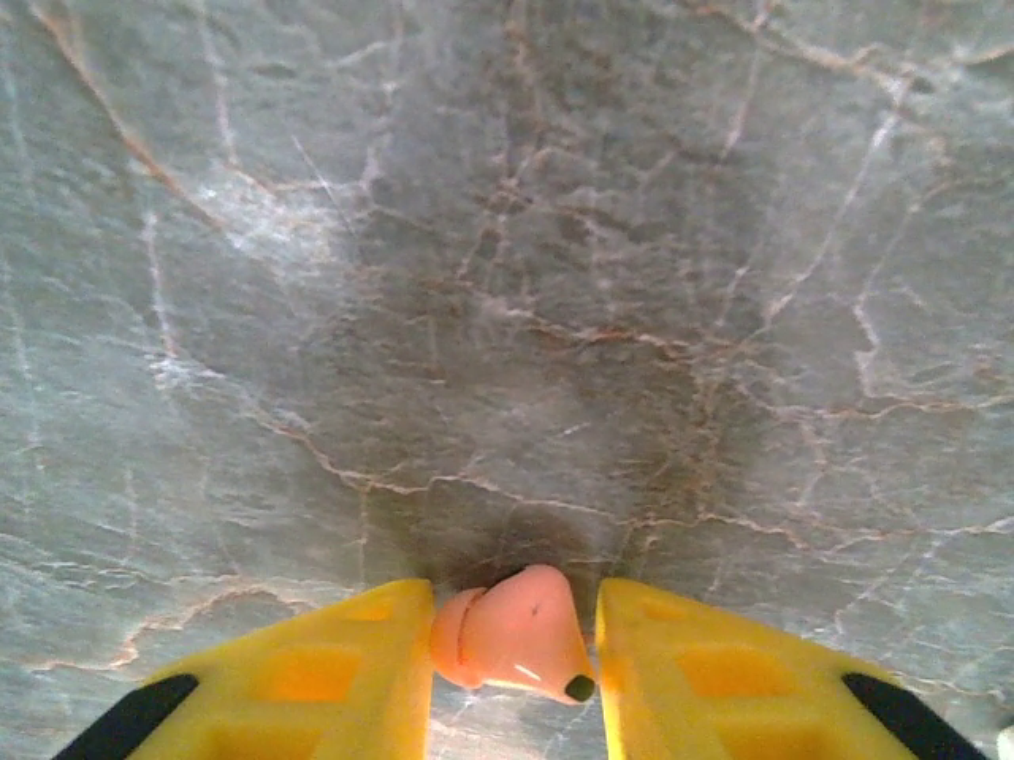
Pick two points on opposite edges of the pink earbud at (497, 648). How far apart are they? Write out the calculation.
Actual size ≈ 2.1 cm
Edges: (435, 665), (581, 627)
Apparent size = sqrt((581 - 435)^2 + (665 - 627)^2) = 151 px
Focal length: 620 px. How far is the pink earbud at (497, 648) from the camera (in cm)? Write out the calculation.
Distance from the camera = focal length * actual size / apparent size = 620 * 2.1 / 151 = 8.6 cm
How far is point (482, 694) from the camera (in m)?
0.111
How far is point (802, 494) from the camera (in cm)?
7.7
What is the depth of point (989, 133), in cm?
5.1
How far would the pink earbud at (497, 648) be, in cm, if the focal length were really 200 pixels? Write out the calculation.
Distance from the camera = focal length * actual size / apparent size = 200 * 2.1 / 151 = 2.8 cm
